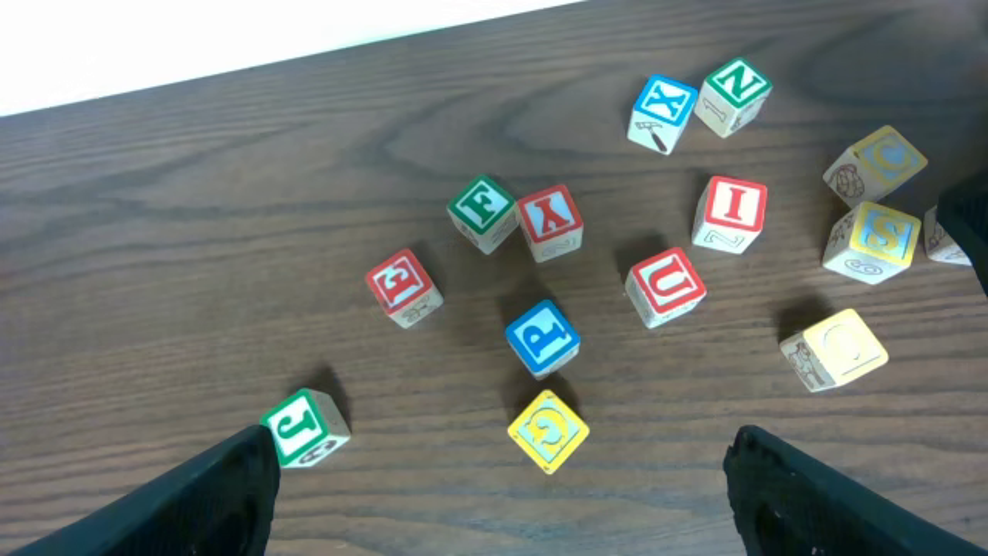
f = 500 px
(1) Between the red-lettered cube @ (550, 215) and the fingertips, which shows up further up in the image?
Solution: The red-lettered cube @ (550, 215)
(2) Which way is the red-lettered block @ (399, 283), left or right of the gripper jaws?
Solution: Left
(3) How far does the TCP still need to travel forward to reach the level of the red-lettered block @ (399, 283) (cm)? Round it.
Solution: 18 cm
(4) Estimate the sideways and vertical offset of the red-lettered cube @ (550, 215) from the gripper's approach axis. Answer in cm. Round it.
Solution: Right by 3 cm / down by 2 cm
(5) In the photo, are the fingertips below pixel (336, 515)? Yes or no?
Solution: No
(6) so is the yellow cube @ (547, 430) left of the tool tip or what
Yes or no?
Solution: No
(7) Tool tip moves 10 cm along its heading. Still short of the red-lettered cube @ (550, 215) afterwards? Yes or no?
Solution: Yes
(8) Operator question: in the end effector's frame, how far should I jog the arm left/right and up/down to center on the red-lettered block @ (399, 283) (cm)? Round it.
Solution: Left by 5 cm / down by 5 cm
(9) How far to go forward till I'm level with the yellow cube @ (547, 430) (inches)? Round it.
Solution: 5 in
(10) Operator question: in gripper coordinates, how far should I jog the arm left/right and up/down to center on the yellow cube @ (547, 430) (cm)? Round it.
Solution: Right by 3 cm / down by 10 cm
